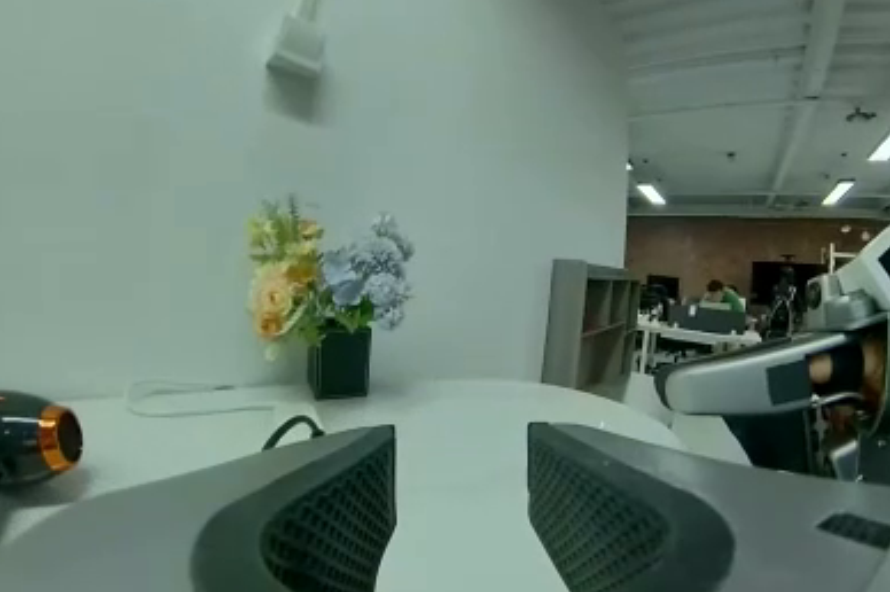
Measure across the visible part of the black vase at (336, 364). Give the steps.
Real size ≈ 9.8 cm
Edges: (308, 364), (368, 364)
Size in pixels = 368 - 308 = 60 px
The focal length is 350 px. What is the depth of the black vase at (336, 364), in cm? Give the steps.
Distance = focal length · real size / size in pixels = 350 · 9.8 / 60 = 57.2 cm
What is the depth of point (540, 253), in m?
1.252
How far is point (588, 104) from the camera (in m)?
1.590
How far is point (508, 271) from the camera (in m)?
1.100
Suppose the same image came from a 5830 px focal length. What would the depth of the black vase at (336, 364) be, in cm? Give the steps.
Distance = focal length · real size / size in pixels = 5830 · 9.8 / 60 = 952.2 cm
